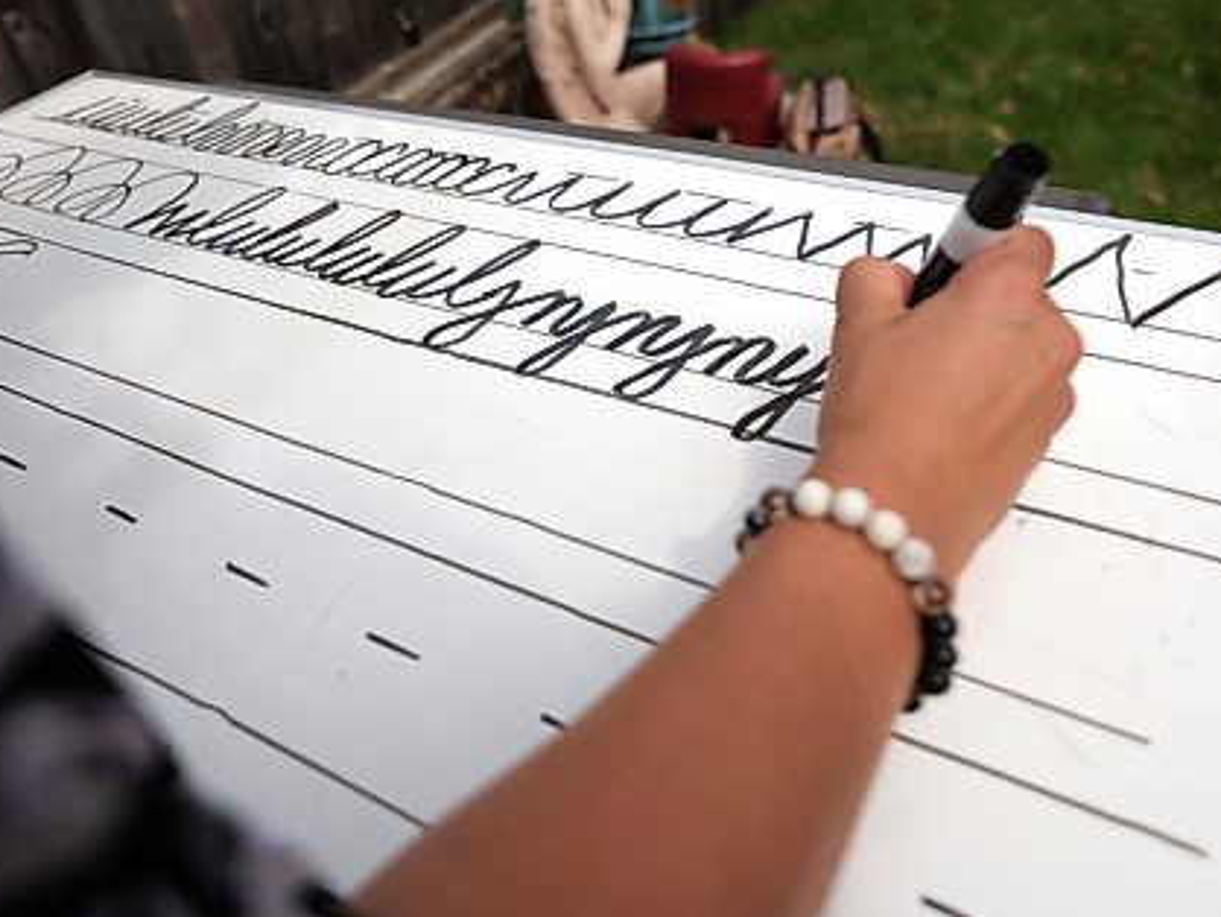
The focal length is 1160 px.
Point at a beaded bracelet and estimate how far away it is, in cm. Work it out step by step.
Position in the image: (883, 541)
Opposite edges: (798, 483), (956, 661)
Size in pixels = sqrt((956 - 798)^2 + (661 - 483)^2) = 238 px
Actual size: about 5.8 cm
Distance = focal length * actual size / size in pixels = 1160 * 5.8 / 238 = 28.3 cm
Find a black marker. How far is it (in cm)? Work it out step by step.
Position in the image: (985, 214)
Opposite edges: (912, 302), (1041, 150)
Size in pixels = sqrt((1041 - 912)^2 + (302 - 150)^2) = 199 px
Actual size: about 5.7 cm
Distance = focal length * actual size / size in pixels = 1160 * 5.7 / 199 = 33.2 cm
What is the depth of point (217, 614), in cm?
35.4
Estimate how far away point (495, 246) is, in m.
0.49
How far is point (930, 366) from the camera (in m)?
0.31
